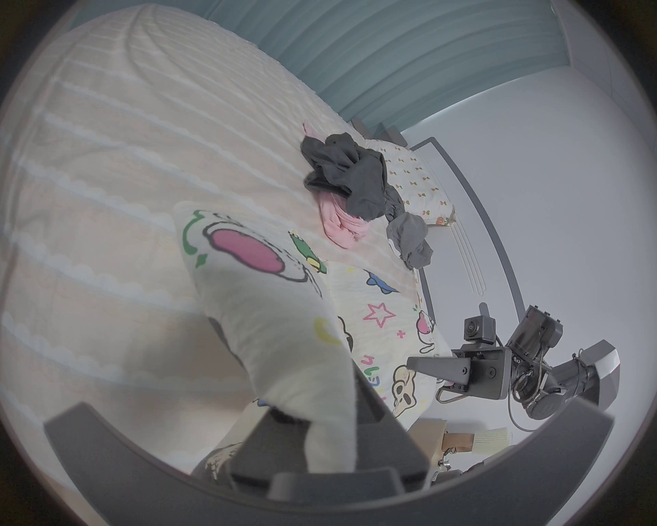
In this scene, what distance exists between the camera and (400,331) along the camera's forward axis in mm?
140

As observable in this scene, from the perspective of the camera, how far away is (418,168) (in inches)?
37.62

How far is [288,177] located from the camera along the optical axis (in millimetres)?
335

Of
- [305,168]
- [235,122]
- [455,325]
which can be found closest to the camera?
[235,122]

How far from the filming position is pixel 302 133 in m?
0.450

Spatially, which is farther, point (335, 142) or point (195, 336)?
point (335, 142)

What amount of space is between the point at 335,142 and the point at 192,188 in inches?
16.94

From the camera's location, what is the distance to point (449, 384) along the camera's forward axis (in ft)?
0.483

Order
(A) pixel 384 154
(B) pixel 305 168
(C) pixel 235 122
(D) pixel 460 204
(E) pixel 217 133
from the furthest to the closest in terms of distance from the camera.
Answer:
(A) pixel 384 154
(D) pixel 460 204
(B) pixel 305 168
(C) pixel 235 122
(E) pixel 217 133

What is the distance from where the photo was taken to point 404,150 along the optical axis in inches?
39.53

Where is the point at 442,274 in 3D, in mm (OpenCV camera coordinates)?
(594, 62, 814)

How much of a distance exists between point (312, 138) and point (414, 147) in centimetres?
115.0

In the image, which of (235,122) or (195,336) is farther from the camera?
(235,122)

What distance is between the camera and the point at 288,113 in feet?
1.438

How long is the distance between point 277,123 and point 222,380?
21.00 inches

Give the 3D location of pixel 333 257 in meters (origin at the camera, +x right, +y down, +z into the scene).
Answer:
(0.011, -0.012, 0.354)

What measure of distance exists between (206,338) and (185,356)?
0.091ft

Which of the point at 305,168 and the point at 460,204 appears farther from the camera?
the point at 460,204

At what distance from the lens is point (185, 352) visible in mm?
128

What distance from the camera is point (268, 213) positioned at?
0.264 m

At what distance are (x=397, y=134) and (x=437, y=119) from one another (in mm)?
376

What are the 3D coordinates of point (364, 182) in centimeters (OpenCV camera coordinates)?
(8.4, -18.2, 37.7)

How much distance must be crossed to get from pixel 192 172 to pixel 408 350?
32.0 centimetres
